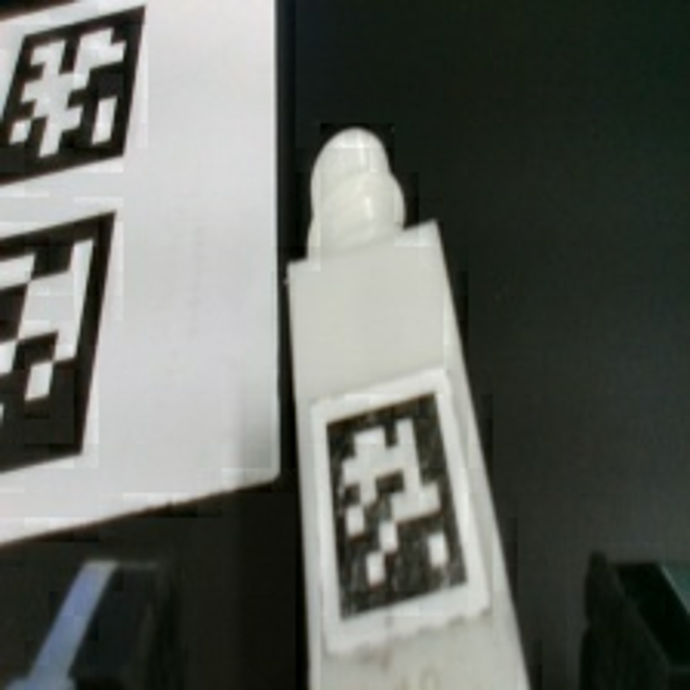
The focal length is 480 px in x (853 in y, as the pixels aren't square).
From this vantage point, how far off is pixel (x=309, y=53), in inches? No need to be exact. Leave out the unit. 7
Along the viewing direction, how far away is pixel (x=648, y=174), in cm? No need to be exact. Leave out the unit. 14
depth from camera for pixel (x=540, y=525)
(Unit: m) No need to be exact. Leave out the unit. 0.11
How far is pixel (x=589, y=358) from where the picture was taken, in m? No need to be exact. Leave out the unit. 0.12
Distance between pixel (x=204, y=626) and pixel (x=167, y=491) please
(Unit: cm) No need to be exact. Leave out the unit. 2
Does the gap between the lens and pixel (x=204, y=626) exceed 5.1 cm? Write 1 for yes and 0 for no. 1
